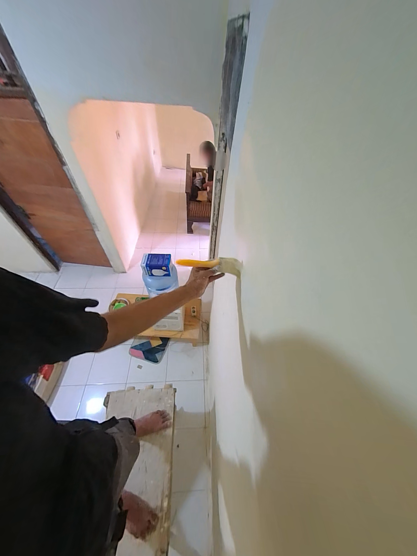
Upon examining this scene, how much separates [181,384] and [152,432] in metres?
0.942

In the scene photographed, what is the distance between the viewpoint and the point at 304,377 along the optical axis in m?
1.213

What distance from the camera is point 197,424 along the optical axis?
1697 millimetres

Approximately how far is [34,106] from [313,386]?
8.361 ft

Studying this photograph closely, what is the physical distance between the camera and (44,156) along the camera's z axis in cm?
154.3

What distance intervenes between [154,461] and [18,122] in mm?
2302

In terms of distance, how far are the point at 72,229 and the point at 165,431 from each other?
214.4 centimetres

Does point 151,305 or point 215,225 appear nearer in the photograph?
point 151,305

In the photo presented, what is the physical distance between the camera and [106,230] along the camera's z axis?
6.921ft

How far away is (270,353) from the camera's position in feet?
4.446

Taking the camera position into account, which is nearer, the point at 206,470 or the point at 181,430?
the point at 206,470

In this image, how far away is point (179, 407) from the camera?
1.796 m

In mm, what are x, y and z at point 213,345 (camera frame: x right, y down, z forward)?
(58, 761, 2188)

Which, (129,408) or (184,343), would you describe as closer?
(129,408)

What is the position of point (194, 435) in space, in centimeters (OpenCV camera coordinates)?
(-11.5, 133.9, 165.4)

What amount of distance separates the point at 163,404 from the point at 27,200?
86.26 inches

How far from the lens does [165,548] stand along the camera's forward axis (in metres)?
0.787

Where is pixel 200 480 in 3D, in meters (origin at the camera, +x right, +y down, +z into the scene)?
(-0.059, 1.541, 1.477)

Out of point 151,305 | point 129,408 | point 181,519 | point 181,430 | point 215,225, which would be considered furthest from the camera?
point 215,225

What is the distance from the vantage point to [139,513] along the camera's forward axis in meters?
0.834

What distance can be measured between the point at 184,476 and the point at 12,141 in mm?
2869

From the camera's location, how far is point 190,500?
140.7 cm

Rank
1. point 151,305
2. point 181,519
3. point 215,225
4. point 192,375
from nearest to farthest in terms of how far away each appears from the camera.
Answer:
point 151,305 < point 181,519 < point 192,375 < point 215,225
